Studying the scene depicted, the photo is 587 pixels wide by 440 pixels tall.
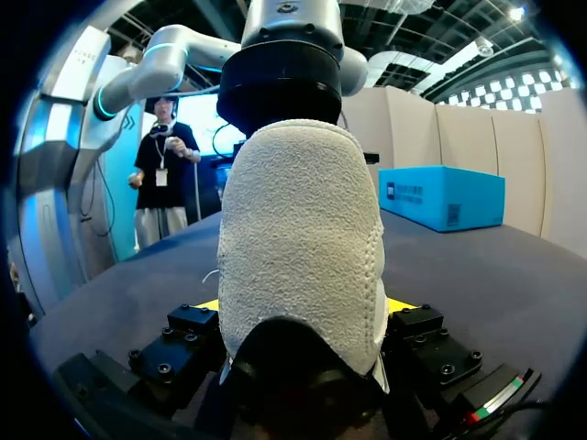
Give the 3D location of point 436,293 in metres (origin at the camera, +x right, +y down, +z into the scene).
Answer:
(0.130, 0.069, 0.154)

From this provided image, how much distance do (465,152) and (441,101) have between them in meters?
4.02

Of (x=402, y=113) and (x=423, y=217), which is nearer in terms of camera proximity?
(x=423, y=217)

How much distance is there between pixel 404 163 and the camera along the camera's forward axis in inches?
65.21

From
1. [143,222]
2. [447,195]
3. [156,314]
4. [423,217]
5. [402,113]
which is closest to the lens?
[156,314]

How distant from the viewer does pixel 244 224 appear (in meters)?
0.06

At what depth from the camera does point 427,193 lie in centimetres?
37.7

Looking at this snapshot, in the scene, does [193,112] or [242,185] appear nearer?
[242,185]

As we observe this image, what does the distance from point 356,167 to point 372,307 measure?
50 mm

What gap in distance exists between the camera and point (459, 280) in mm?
164

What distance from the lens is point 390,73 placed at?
12.218ft

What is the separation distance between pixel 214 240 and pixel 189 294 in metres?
0.21

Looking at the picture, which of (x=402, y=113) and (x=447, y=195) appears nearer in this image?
(x=447, y=195)

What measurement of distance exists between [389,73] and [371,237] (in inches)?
236.34

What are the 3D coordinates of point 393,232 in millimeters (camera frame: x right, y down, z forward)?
(182, 14, 373)

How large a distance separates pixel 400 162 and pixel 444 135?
33.81 inches

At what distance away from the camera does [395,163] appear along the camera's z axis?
1.63 metres

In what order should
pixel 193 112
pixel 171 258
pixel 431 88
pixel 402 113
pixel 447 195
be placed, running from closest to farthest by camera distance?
pixel 171 258 → pixel 447 195 → pixel 193 112 → pixel 402 113 → pixel 431 88

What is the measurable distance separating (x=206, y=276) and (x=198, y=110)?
1.88 m

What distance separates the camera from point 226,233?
0.07 m

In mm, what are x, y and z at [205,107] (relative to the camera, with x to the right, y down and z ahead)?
(-962, -1130, 1414)

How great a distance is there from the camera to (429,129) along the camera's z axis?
165.9 cm

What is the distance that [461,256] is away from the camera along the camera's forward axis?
0.22m
